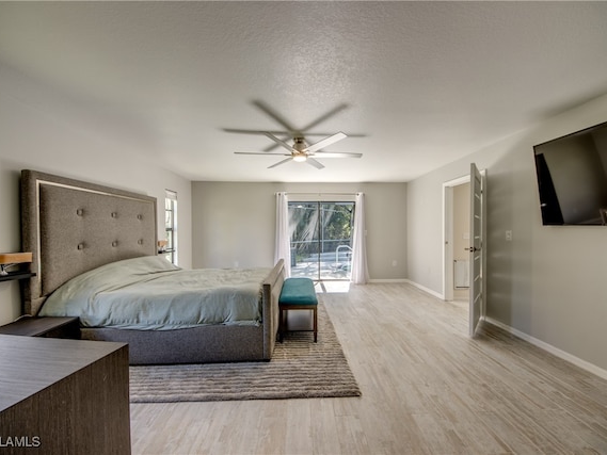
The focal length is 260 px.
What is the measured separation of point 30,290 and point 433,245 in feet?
17.3

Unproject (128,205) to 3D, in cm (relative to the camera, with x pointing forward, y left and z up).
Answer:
(325, 216, 28)

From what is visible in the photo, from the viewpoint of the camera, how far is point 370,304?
13.9ft

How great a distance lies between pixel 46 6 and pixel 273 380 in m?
2.61

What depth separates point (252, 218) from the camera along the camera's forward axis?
584cm

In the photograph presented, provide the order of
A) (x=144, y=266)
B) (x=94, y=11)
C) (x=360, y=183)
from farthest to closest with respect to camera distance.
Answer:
(x=360, y=183) > (x=144, y=266) > (x=94, y=11)

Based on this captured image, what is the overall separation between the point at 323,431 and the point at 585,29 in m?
2.69

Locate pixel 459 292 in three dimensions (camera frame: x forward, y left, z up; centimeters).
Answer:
(469, -284, -118)

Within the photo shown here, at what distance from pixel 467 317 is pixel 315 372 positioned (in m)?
2.57

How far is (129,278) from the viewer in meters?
2.74

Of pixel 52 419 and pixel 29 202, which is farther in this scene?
pixel 29 202

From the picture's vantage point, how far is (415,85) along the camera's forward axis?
1863mm

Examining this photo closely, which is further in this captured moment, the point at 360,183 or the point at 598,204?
the point at 360,183

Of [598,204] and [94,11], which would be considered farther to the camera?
[598,204]

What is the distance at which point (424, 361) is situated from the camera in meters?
2.39

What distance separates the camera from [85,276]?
8.04 feet

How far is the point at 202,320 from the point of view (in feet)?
7.68

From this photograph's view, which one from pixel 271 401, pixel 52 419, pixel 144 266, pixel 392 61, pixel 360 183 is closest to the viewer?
pixel 52 419

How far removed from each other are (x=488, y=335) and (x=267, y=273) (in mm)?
2684

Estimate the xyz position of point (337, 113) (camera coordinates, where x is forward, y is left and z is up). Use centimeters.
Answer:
(231, -30, 102)

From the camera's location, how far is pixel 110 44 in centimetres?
147

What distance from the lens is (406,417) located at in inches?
66.9

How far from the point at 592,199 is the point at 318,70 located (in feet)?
7.86
